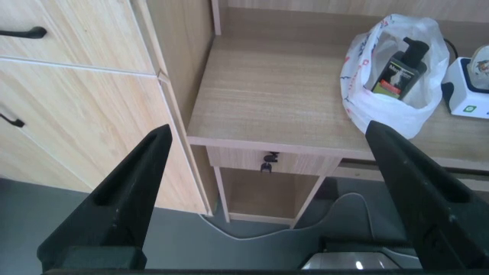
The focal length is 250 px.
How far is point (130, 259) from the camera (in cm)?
6.5
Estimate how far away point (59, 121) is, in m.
0.574
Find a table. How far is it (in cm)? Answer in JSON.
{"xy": [267, 98], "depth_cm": 51.8}
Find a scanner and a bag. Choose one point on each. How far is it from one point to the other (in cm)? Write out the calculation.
Scanner: pixel (462, 95), depth ≈ 47.4 cm
Bag: pixel (390, 114), depth ≈ 41.0 cm
Difference across the image ≈ 18.1 cm
Depth difference = 47.4 - 41.0 = 6.4 cm
Total distance = sqrt(difference across the image^2 + depth difference^2) = sqrt(18.1^2 + 6.4^2) = 19.2 cm
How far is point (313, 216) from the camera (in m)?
1.062
